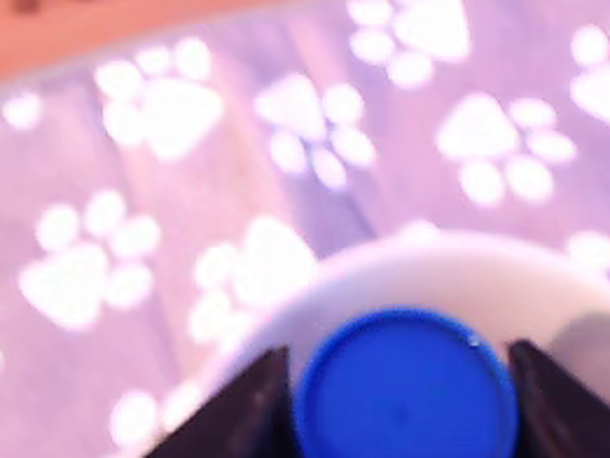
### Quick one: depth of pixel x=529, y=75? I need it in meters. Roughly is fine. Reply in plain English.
Seen from the camera, pixel x=529, y=75 lies at a depth of 0.26 m.

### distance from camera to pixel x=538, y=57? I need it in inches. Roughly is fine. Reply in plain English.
From the lens, pixel x=538, y=57 is about 10 in away.

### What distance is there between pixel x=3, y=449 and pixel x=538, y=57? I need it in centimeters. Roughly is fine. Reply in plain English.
Measured in 3D, the distance from pixel x=3, y=449 to pixel x=538, y=57 is 16 cm.

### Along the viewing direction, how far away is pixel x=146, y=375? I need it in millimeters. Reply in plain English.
Relative to the camera, pixel x=146, y=375 sits at a depth of 237 mm.

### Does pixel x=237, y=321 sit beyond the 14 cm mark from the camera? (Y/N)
Y

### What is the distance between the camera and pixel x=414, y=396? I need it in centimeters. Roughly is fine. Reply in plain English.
Along the camera's viewing axis, pixel x=414, y=396 is 12 cm out.

